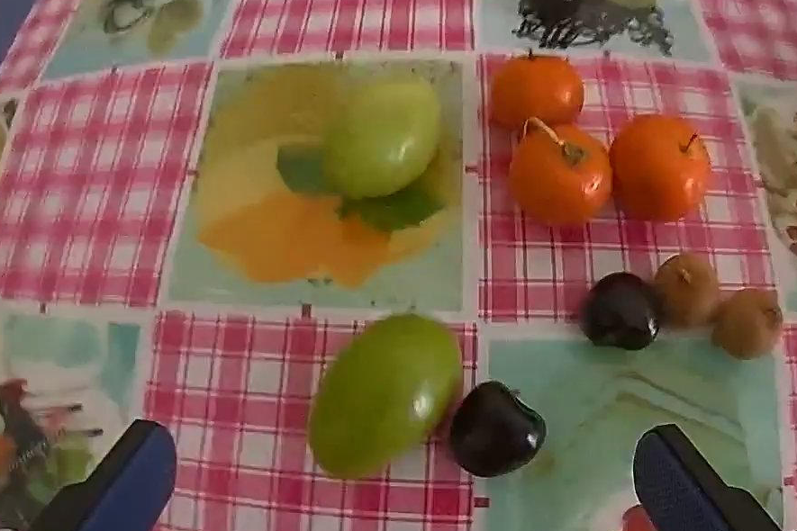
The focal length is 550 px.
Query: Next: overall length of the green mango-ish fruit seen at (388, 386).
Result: roughly 0.061 meters
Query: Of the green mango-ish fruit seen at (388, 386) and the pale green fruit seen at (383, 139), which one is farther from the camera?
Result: the pale green fruit
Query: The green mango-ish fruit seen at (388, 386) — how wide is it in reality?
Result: roughly 0.039 meters
